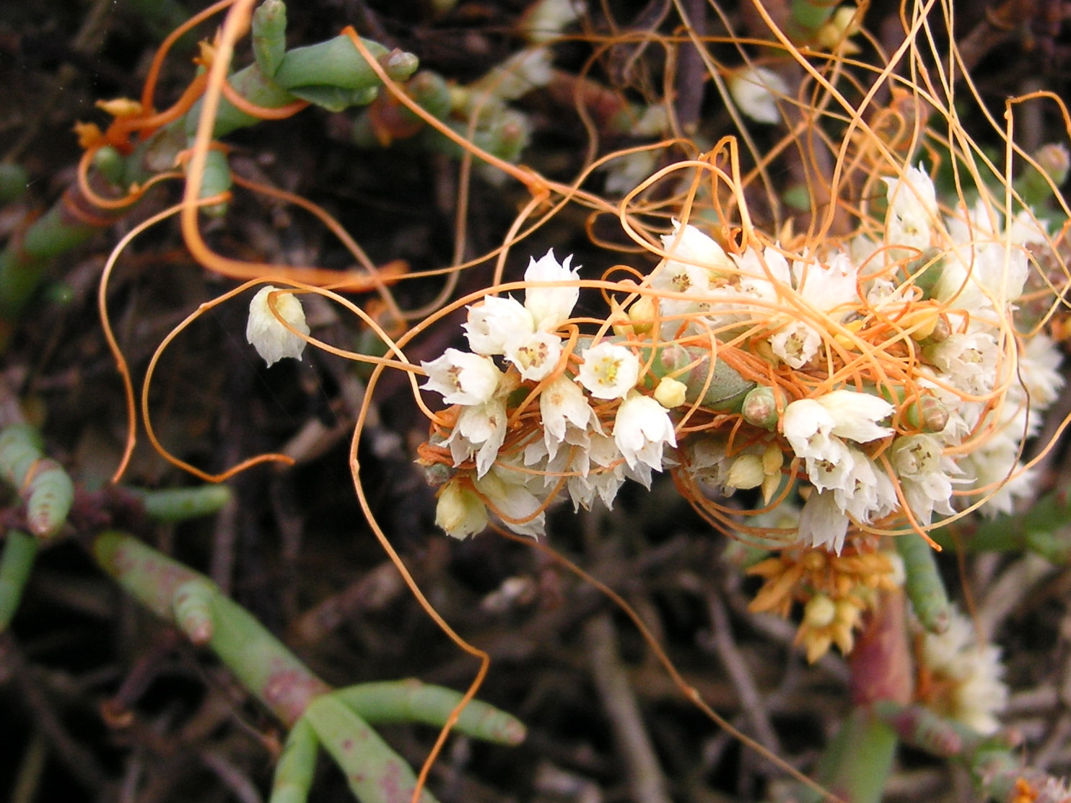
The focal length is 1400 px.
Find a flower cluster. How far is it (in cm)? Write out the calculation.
Position in the image: (761, 382)
Edge pixels: (435, 424), (1048, 343)
Size in pixels = sqrt((1048 - 435)**2 + (424 - 343)**2) = 618 px
Physical size ~ 3.9 cm
Depth = focal length * physical size / size in pixels = 1400 * 3.9 / 618 = 8.8 cm
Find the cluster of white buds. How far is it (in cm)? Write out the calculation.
Position in the image: (540, 410)
Edge pixels: (506, 524), (576, 273)
Size in pixels = sqrt((576 - 506)**2 + (524 - 273)**2) = 261 px
Physical size ~ 1.6 cm
Depth = focal length * physical size / size in pixels = 1400 * 1.6 / 261 = 8.6 cm
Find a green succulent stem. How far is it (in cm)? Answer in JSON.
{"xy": [924, 583], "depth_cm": 10.5}
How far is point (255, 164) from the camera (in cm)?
11.8
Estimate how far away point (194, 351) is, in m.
0.13
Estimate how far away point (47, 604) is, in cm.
13.1
